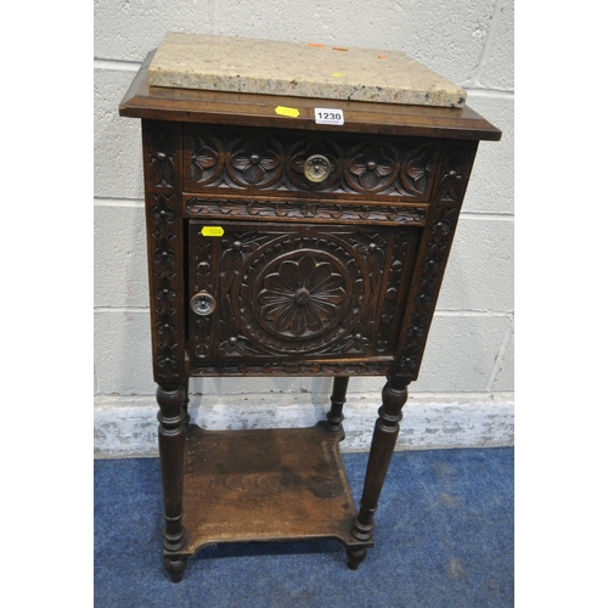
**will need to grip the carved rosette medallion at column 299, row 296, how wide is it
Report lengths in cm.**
16.8 centimetres

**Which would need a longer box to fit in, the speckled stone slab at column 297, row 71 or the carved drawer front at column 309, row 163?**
the speckled stone slab

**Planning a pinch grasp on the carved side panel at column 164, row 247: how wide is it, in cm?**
3.6 centimetres

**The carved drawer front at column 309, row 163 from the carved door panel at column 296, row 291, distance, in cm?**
16.6 centimetres

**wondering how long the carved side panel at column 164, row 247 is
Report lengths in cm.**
29.4 centimetres

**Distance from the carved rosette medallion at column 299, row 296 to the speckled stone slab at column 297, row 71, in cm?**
26.3 centimetres

